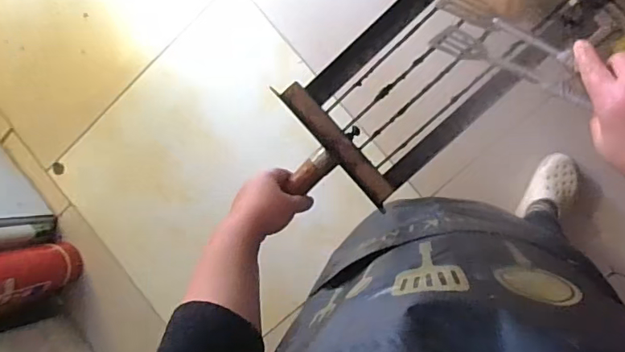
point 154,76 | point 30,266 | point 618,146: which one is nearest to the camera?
point 618,146

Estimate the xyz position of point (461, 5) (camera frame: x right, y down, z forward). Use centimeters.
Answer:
(15.8, -18.0, 53.3)

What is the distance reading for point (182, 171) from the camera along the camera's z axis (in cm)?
152.0

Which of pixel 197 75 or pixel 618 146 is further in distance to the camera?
pixel 197 75

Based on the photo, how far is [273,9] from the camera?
4.622ft

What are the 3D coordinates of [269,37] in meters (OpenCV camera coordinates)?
(-0.118, -0.384, 1.410)

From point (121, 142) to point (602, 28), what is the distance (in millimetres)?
1310

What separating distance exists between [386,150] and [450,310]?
38.1cm

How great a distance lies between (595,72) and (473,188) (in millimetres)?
894

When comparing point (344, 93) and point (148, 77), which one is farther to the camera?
point (148, 77)

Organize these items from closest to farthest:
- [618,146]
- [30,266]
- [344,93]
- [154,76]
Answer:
[618,146] < [344,93] < [30,266] < [154,76]

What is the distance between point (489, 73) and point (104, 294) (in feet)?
4.612

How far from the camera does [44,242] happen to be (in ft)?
5.637

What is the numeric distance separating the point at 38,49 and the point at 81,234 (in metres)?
0.592

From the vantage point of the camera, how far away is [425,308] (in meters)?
0.269

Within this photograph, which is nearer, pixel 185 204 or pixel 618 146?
pixel 618 146

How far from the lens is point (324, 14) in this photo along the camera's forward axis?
1388 millimetres

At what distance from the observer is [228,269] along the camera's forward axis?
0.483 m

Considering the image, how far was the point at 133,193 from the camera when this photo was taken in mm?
1533

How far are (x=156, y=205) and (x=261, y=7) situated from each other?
65.6cm

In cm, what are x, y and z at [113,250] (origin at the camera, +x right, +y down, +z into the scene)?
(-60.3, 22.9, 152.0)

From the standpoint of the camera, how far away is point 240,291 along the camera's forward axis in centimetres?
48.5

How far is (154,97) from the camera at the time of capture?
1.550 meters
